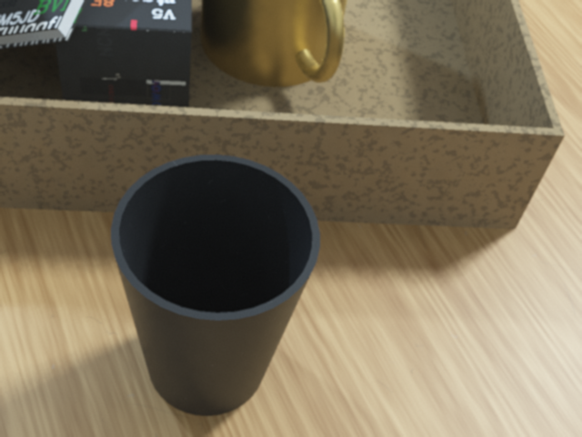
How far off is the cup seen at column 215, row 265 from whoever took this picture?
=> About 38cm
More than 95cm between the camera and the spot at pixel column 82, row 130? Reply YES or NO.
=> NO
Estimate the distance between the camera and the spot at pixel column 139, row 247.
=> About 34cm
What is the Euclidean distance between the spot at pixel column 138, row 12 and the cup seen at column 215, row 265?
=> About 14cm
